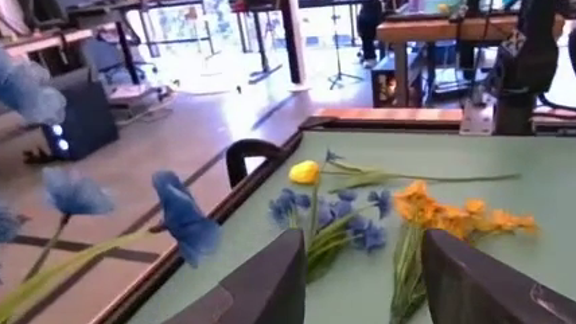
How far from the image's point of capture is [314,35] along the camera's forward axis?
180.60 inches

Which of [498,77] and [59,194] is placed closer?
[59,194]

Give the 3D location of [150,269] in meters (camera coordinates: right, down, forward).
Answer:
(-0.154, 0.121, 0.499)

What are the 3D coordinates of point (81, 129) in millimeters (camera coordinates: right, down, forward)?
(-1542, -240, 3401)

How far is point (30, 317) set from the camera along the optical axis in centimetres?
173.2

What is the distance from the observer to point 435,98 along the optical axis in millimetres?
3216

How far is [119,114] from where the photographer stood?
4.13 meters

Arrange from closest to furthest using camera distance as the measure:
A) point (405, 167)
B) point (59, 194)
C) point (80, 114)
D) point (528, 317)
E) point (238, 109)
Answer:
point (528, 317) < point (59, 194) < point (405, 167) < point (80, 114) < point (238, 109)

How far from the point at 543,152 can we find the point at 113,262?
1858 mm

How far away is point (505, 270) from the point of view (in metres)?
0.08

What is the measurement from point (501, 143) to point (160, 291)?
0.55m

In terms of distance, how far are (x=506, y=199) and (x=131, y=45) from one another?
465.5 cm

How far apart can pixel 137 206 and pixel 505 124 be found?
2197mm

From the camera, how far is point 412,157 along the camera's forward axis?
68.3 cm

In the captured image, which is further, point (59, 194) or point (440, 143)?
point (440, 143)

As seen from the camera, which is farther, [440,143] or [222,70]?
[222,70]

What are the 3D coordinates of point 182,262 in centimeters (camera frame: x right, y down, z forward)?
(-12.3, 11.8, 51.8)

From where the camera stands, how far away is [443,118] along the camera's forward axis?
80.7cm

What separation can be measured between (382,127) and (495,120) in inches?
8.15

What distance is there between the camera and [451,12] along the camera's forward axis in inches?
76.97

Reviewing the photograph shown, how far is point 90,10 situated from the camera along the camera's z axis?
3795 mm

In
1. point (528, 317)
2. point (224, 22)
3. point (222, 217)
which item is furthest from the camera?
point (224, 22)

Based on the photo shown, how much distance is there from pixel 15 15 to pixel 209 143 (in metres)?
1.84
